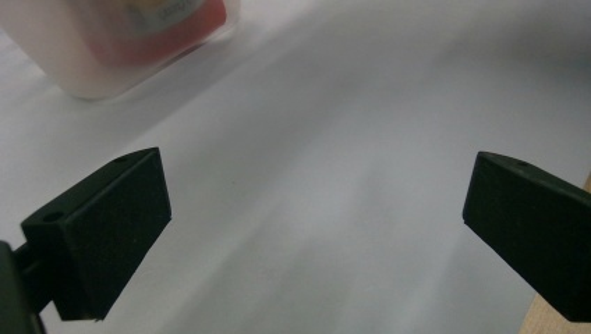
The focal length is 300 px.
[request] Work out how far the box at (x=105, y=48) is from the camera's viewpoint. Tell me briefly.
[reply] The depth is 15.9 cm.
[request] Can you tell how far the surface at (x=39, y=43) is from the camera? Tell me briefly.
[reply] Looks like 14.6 cm.
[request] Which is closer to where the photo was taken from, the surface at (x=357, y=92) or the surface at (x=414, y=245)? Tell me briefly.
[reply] The surface at (x=414, y=245) is the nearer one.
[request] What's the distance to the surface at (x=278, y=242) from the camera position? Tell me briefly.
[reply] Looks like 13.7 cm.
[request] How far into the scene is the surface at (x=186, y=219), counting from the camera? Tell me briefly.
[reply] About 14.3 cm.
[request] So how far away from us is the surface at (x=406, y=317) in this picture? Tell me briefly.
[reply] About 12.1 cm from the camera.
